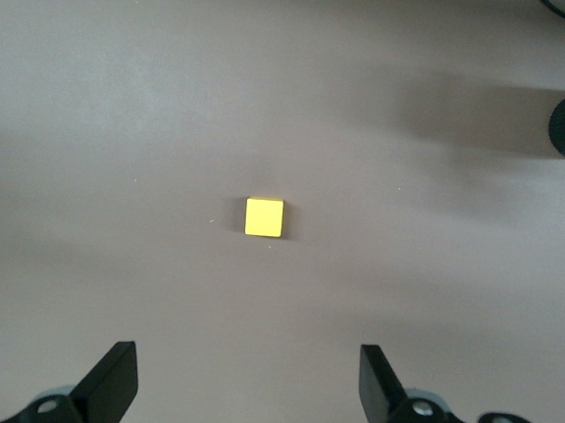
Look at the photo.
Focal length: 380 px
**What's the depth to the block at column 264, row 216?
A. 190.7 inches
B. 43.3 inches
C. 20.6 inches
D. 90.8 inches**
C. 20.6 inches

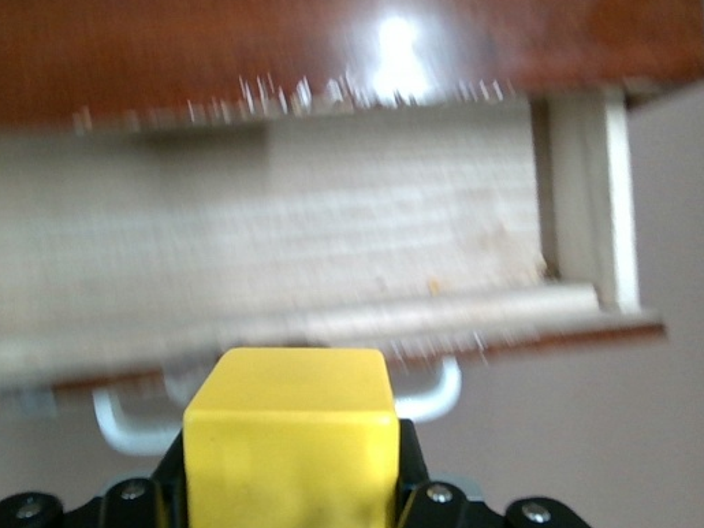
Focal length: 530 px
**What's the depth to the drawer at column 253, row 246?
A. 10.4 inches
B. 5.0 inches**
A. 10.4 inches

